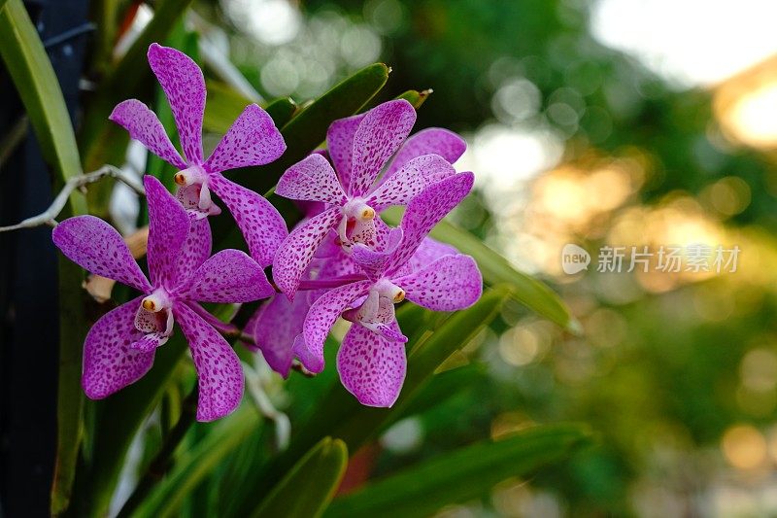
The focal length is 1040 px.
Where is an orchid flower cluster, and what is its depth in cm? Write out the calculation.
Position in the image: (297, 259)
Opposite edges: (64, 254), (469, 189)
Apparent size = sqrt((469 - 64)**2 + (254 - 189)**2) = 410 px
Real size ~ 10.3 cm
Depth = focal length * real size / apparent size = 1040 * 10.3 / 410 = 26.1 cm
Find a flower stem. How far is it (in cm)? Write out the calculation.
Position in the image: (162, 456)
Opposite edges: (124, 517), (196, 386)
Apparent size = sqrt((196 - 124)**2 + (517 - 386)**2) = 149 px
Real size ~ 4.4 cm
Depth = focal length * real size / apparent size = 1040 * 4.4 / 149 = 30.7 cm
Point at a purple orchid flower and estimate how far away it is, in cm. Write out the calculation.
Position in the image: (163, 300)
Opposite edges: (93, 217), (223, 415)
Apparent size = sqrt((223 - 93)**2 + (415 - 217)**2) = 237 px
Real size ~ 5.9 cm
Depth = focal length * real size / apparent size = 1040 * 5.9 / 237 = 25.9 cm
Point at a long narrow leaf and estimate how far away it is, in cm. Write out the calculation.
Position in the image: (418, 372)
Opposite edges: (241, 512), (509, 291)
Apparent size = sqrt((509 - 241)**2 + (512 - 291)**2) = 347 px
Real size ~ 10.8 cm
Depth = focal length * real size / apparent size = 1040 * 10.8 / 347 = 32.4 cm
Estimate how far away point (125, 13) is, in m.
0.392
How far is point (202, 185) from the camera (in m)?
0.263
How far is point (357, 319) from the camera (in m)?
0.263
